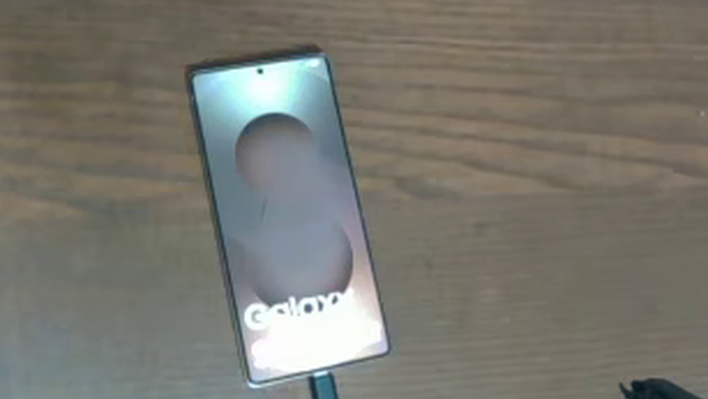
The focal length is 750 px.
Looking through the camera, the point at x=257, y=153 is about 38.4 cm away.
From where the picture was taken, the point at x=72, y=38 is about 36.6 cm away.
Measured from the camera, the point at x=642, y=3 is 49.4 cm away.
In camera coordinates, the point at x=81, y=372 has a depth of 34.8 cm.
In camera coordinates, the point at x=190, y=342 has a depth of 36.8 cm.
